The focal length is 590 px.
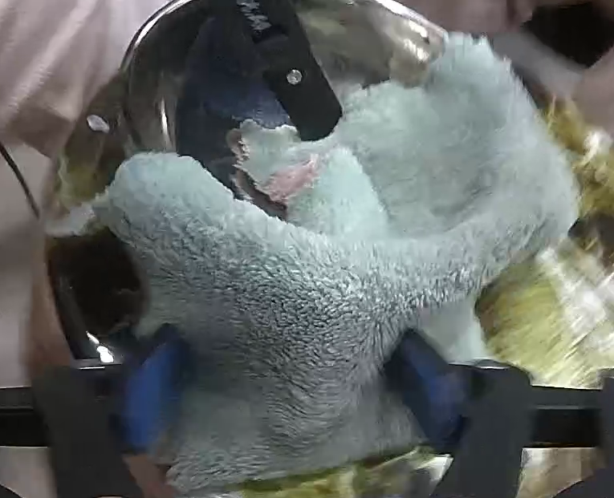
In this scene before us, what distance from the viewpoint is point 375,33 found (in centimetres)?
21.8

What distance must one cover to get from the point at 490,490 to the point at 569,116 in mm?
310

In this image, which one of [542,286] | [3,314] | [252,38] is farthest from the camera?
[3,314]

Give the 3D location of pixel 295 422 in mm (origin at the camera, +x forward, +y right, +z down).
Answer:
(132, -2, 39)

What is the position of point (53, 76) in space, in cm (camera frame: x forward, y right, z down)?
(39.3, -18.0, -12.0)

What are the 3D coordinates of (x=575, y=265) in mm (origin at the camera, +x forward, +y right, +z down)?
(257, 121, 9)

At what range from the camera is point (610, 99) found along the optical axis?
56.0cm

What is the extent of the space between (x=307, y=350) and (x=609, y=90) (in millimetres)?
562

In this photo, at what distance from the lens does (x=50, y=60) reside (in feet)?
1.266

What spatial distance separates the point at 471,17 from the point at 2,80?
1.848 feet

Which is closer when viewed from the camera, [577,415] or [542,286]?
[577,415]

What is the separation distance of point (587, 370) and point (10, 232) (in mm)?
706

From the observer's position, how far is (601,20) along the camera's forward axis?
0.713 meters

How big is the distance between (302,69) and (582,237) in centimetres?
16.9

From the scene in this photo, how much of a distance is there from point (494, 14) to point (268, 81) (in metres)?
0.622

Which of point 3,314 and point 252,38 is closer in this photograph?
point 252,38

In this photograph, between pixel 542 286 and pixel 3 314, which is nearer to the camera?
pixel 542 286

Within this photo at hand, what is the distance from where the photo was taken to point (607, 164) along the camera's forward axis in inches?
12.21

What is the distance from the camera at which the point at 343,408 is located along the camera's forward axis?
0.434 feet

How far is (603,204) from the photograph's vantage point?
0.290 m

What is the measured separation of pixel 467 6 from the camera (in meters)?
0.691

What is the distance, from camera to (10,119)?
0.378 meters

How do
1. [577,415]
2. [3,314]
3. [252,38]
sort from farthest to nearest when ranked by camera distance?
[3,314] → [252,38] → [577,415]
